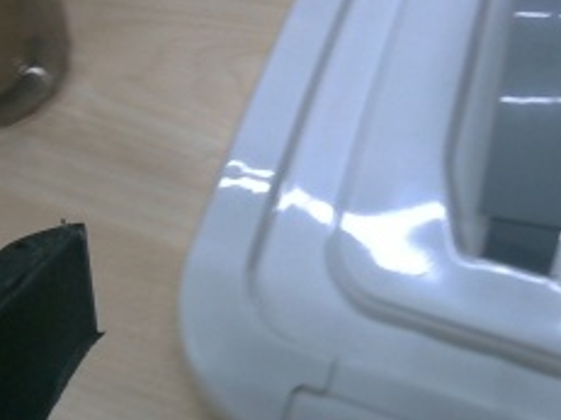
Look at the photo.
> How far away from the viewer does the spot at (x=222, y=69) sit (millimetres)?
183 mm.
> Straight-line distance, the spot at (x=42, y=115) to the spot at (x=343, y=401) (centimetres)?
13.4 cm.
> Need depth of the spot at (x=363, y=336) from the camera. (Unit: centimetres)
13.6 cm.
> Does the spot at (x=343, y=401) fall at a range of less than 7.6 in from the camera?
Yes.
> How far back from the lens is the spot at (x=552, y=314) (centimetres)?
13.4 cm.
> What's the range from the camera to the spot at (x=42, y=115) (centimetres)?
17.9 cm.
